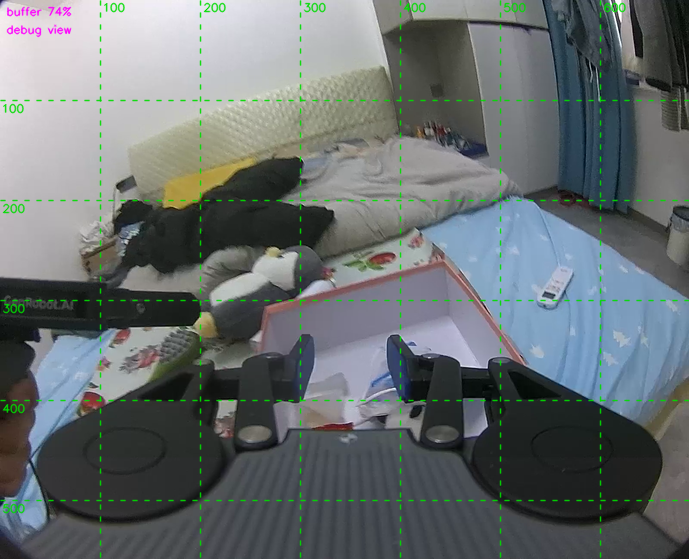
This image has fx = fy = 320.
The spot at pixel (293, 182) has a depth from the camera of 109 cm.
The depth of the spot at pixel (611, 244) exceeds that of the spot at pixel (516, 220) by 64 cm.
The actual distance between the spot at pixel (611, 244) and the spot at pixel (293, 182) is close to 180 cm.
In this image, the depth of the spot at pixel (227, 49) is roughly 163 cm.
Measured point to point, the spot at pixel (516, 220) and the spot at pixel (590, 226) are 138 cm apart.
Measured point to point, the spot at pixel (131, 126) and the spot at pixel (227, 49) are 84 cm apart.
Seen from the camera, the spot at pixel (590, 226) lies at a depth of 162 cm.
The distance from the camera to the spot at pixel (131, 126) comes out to 168 cm.
